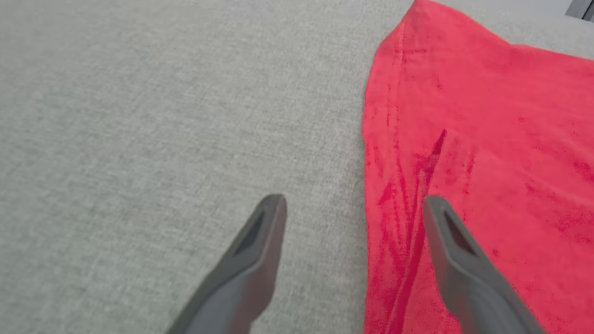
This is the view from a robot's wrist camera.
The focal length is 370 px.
The spot at pixel (484, 148) sits 160 millimetres from the camera.
In camera coordinates, the red hem @ (405, 236) has a depth of 130 millimetres.
From the viewpoint of this photo, the spot at pixel (526, 141) is 165 millimetres away.
Looking through the camera, the spot at pixel (234, 276) is about 81 millimetres away.
Depth comparison of the spot at pixel (360, 151) and the spot at pixel (182, 92): the farther is the spot at pixel (182, 92).
The distance between the camera and the spot at pixel (68, 251) comes out to 138 millimetres.
The distance between the camera and the spot at pixel (153, 126) comes out to 177 millimetres.
